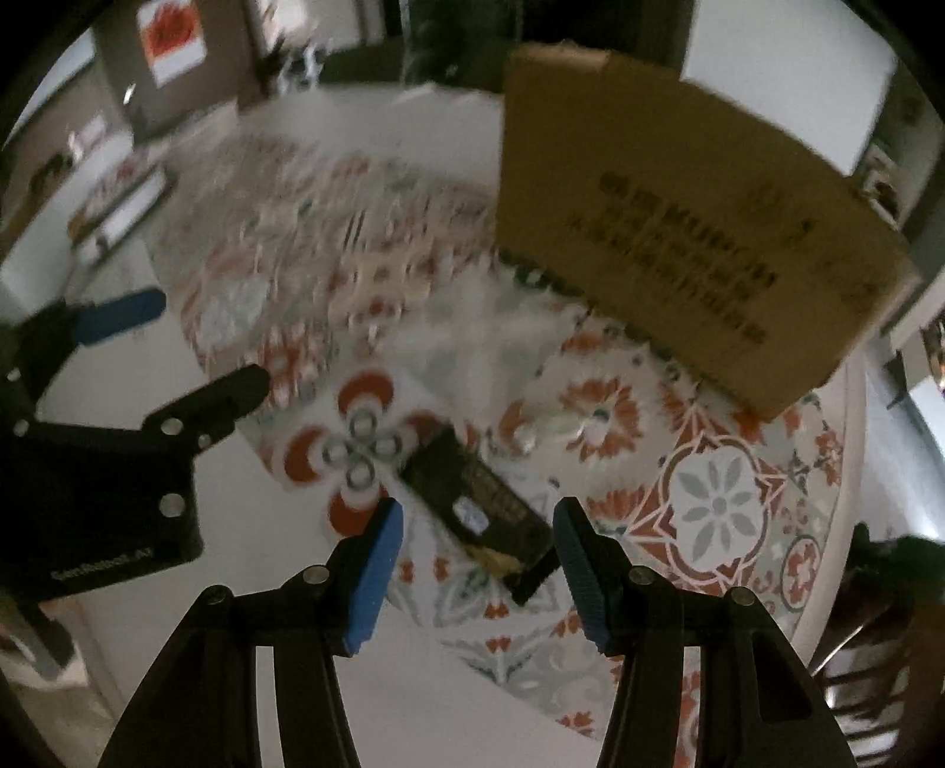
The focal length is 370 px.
Grasp planning: width of the black cheese cracker packet @ (500, 531)? A rough figure will do. Write numbers in words.
four centimetres
Depth of the cardboard box @ (703, 227) from the viewer? A rough figure will do. Write numbers in words.
thirteen centimetres
